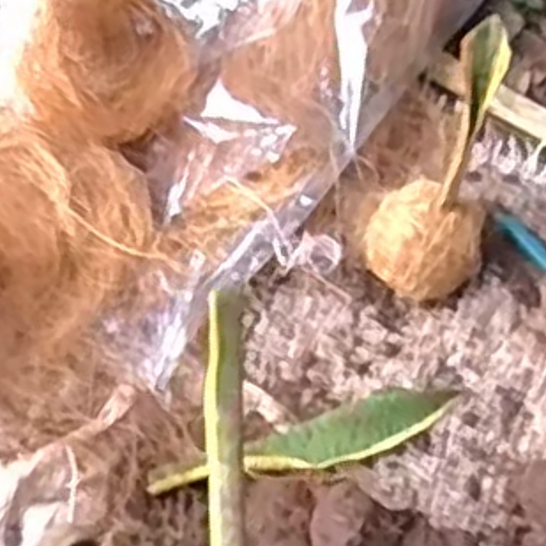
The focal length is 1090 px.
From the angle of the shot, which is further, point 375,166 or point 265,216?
point 375,166

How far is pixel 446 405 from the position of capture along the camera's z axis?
2.388 ft

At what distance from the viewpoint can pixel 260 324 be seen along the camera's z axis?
2.400 feet

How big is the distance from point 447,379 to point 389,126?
18.3cm

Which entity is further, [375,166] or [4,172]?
[375,166]

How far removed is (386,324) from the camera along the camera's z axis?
74.6 cm

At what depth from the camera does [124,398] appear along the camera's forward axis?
684mm

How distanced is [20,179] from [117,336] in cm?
11.7

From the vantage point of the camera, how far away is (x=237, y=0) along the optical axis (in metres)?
0.752

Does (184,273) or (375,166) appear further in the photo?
(375,166)

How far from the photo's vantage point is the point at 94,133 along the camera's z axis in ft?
2.241

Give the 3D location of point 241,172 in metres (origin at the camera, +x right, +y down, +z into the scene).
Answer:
(-0.021, -0.065, 0.706)

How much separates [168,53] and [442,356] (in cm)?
27.2

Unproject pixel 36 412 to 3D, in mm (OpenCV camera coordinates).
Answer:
(-147, 86, 672)

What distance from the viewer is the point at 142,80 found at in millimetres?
706

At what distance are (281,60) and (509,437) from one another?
0.950 feet

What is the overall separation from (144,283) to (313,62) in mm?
188

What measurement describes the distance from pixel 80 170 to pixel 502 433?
32.2 centimetres

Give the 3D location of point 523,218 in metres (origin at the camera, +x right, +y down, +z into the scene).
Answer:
(0.177, -0.039, 0.784)

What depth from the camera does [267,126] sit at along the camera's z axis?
27.74 inches

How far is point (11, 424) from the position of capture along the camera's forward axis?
2.228 ft
